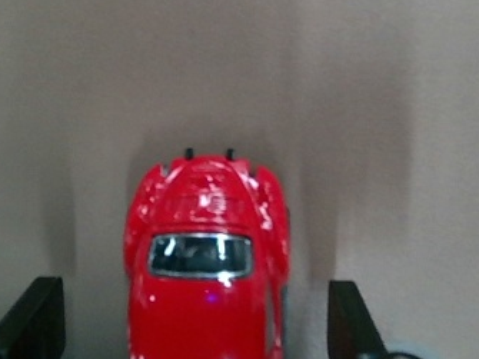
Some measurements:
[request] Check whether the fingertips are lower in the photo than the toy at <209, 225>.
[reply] yep
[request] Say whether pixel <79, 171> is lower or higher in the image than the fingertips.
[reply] higher
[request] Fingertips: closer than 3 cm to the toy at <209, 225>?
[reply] nope
